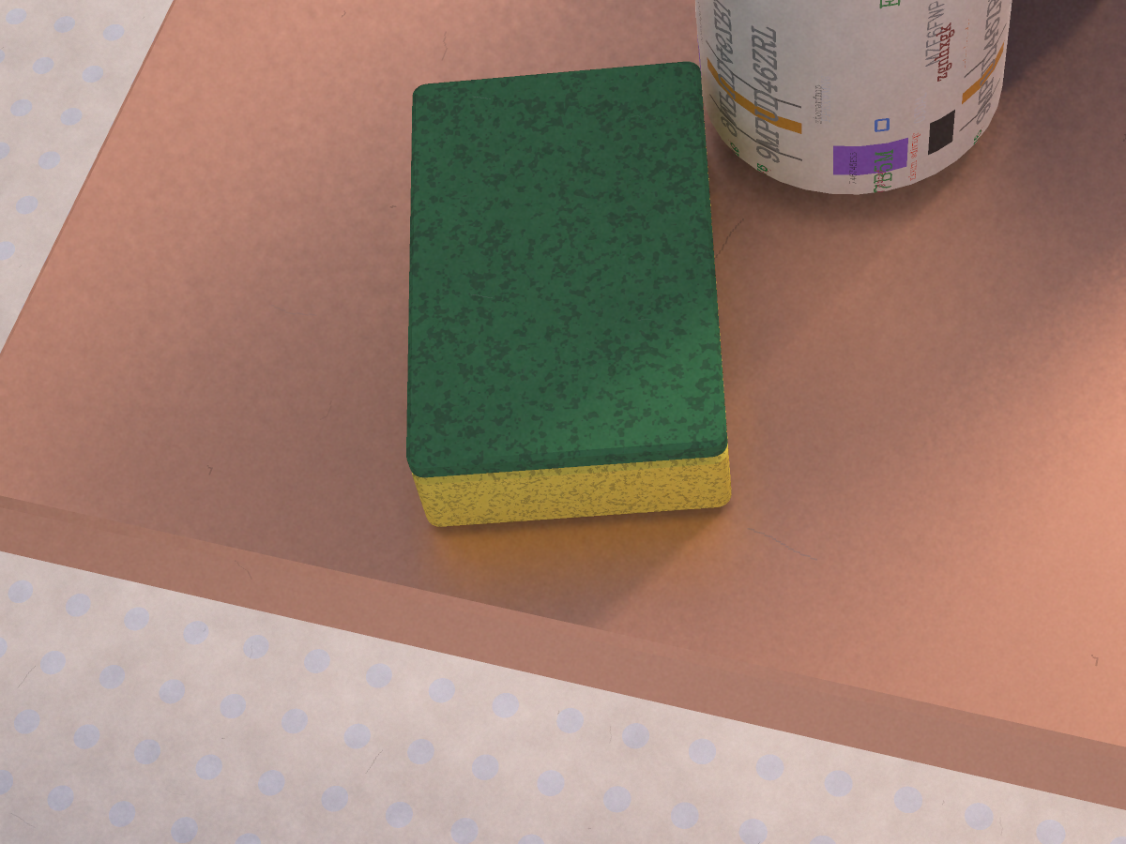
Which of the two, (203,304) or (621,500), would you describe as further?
(203,304)

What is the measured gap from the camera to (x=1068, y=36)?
51.5 centimetres

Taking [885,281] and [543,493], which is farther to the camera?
[885,281]

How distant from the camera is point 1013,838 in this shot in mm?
1309

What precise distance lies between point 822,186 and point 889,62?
45mm

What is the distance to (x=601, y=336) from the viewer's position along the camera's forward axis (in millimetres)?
450

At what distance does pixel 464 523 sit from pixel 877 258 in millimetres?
114

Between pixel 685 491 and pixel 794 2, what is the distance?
0.104m

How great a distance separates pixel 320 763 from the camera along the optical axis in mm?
1383

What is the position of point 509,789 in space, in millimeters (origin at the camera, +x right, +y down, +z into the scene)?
(-34, 235, 1360)

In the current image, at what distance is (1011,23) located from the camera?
1.702 feet

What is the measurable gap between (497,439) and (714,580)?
0.182ft

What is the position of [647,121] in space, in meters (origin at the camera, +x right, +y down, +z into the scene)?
(0.019, -0.068, 0.479)

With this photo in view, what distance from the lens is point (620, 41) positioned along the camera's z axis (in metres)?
0.529

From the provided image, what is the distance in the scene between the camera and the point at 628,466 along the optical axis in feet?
1.451

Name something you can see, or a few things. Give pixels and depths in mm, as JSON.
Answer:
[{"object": "sponge", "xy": [563, 298], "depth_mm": 456}]

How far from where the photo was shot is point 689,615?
447mm
